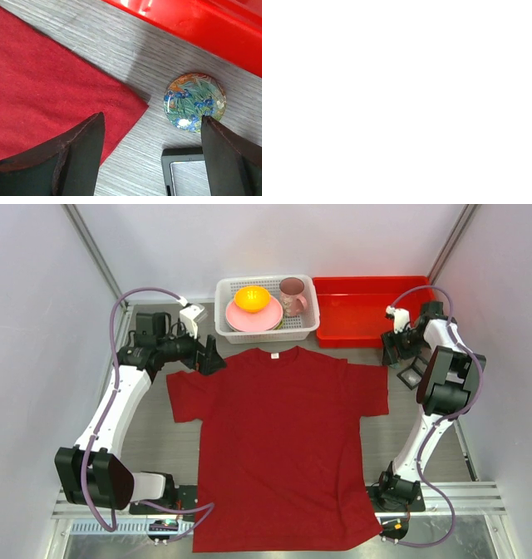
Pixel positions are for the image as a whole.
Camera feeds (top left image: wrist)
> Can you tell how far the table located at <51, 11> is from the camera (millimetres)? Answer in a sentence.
In camera coordinates, the table located at <51, 11> has a depth of 164 mm.
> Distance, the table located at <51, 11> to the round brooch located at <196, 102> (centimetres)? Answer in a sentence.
The actual distance between the table located at <51, 11> and the round brooch located at <196, 102> is close to 11.4 cm.
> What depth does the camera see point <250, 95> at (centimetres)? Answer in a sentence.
The estimated depth of point <250, 95> from the camera is 15.9 cm.
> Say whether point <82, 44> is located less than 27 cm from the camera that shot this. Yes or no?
yes
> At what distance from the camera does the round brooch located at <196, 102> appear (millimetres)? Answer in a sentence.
Along the camera's viewing axis, the round brooch located at <196, 102> is 163 mm out.
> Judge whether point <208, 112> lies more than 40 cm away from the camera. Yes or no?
no
